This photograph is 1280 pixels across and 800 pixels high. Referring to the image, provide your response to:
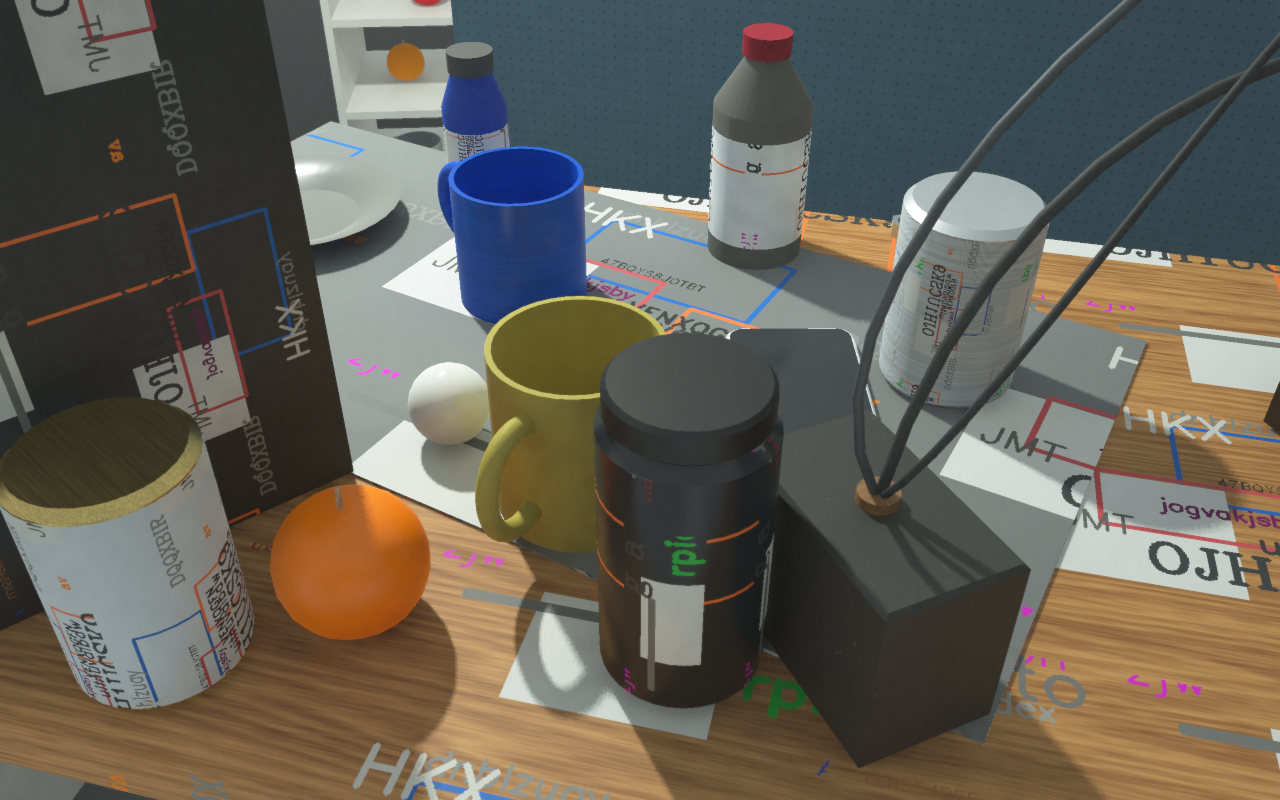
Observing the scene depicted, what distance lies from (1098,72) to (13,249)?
88.1 cm

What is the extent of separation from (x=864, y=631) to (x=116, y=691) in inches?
11.61

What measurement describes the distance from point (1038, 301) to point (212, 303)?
19.38 inches

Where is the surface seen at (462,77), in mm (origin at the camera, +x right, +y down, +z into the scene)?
(-113, -205, 734)

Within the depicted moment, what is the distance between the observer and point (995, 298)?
1.925 ft

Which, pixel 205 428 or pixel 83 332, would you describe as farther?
pixel 205 428

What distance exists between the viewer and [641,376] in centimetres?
41.0

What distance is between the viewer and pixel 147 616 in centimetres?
43.9

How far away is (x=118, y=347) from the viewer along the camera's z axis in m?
0.476

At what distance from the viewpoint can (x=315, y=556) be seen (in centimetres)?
46.6

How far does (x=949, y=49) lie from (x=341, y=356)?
635mm

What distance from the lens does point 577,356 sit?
573 mm

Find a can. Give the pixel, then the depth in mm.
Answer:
[129, 550], 420 mm

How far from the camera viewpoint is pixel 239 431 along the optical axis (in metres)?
0.533

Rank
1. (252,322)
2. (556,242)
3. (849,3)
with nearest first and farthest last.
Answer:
(252,322)
(556,242)
(849,3)

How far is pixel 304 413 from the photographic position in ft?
1.811

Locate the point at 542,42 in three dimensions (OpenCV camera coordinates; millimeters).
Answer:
(-94, -344, 1111)

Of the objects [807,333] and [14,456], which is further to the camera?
[807,333]

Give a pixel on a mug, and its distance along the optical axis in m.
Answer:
(547, 422), 0.499 m
